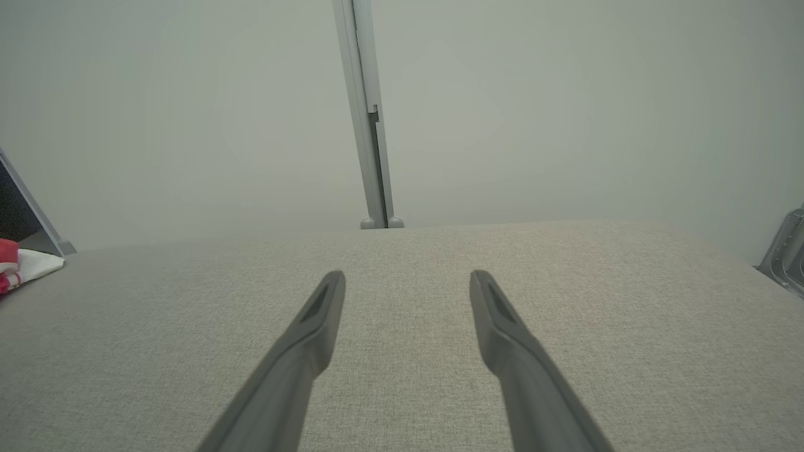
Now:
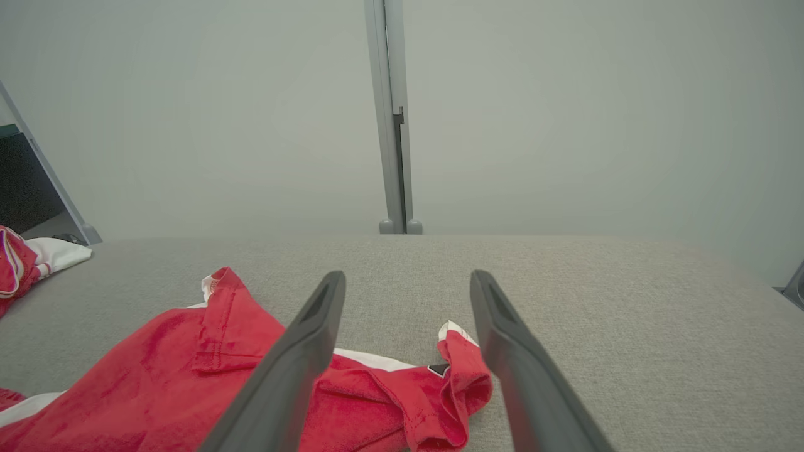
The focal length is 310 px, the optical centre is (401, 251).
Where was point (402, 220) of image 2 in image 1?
[383, 217]
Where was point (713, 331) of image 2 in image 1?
[680, 299]
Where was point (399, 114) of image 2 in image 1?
[374, 112]
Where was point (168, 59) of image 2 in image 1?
[139, 66]
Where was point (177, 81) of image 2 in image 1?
[148, 88]
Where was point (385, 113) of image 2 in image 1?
[360, 112]
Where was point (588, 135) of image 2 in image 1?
[558, 125]
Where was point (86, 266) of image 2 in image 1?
[58, 275]
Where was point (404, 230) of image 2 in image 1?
[385, 226]
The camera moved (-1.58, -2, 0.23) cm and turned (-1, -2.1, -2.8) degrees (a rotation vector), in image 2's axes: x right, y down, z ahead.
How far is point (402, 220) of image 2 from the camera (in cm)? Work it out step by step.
Match in image 1: (383, 217)
Lens distortion: small
Corrected for the turn = (383, 217) rotated by (1, 2.1, 2.8) degrees = (396, 211)
Parallax in y = 211 - 220 = -9 px, too small to triangulate
Depth by eye: about 81.6 cm
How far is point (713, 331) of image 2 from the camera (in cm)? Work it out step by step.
Match in image 1: (680, 299)
Lens distortion: too large to triangulate
Depth by eye: about 26.6 cm
